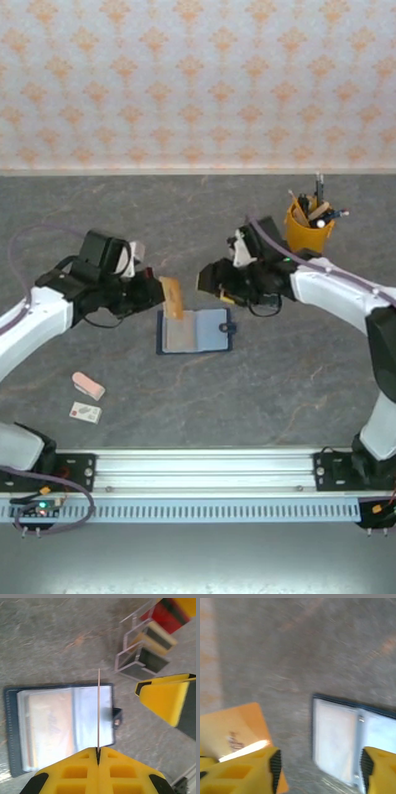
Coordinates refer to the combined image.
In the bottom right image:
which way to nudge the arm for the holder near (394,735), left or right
Right.
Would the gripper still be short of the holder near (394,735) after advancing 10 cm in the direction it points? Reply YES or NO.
NO.
